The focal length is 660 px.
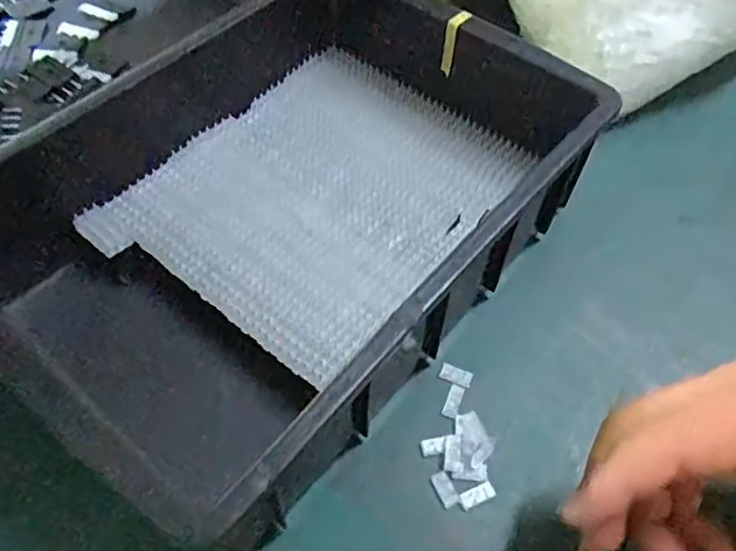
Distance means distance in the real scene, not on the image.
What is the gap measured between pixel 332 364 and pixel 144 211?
0.136 meters

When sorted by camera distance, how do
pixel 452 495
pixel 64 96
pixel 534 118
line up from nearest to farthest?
pixel 452 495
pixel 534 118
pixel 64 96

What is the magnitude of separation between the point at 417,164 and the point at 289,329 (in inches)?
5.08

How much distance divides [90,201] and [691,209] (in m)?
0.354

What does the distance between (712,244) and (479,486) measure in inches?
8.59

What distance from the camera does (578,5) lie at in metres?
0.424

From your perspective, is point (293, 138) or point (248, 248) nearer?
point (248, 248)

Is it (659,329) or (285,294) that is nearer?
(285,294)

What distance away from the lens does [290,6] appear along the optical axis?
15.28 inches

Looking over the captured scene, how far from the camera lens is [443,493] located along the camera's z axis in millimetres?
296

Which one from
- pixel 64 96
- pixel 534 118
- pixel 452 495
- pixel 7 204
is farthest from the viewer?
pixel 64 96

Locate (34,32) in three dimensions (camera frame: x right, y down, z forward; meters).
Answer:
(-0.241, -0.176, 0.475)

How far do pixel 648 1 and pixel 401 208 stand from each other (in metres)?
0.210

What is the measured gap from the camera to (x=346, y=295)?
1.053ft

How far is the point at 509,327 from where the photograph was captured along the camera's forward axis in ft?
1.142

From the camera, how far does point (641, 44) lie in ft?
1.342

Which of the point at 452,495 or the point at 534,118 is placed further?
the point at 534,118

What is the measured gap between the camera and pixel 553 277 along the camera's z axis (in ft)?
1.214

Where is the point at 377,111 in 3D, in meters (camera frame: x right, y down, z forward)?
(0.006, -0.099, 0.397)

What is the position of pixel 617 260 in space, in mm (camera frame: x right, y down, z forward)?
(144, -8, 380)

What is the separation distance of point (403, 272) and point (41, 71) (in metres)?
0.300

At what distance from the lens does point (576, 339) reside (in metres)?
0.346

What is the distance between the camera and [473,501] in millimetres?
294
